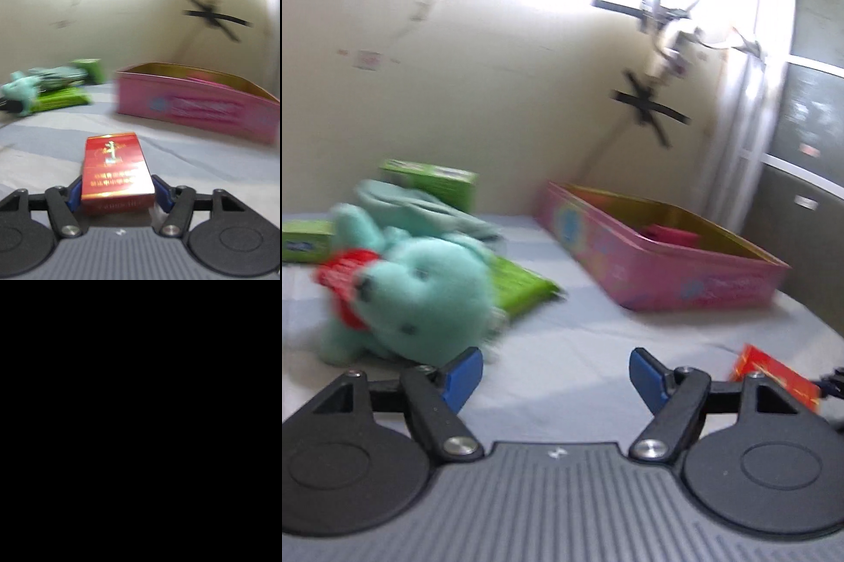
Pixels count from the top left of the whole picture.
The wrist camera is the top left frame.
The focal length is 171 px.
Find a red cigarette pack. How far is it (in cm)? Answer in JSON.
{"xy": [116, 170], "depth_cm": 12.0}
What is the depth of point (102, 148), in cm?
14.2
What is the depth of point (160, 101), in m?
0.25
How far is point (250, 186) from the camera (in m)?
0.14
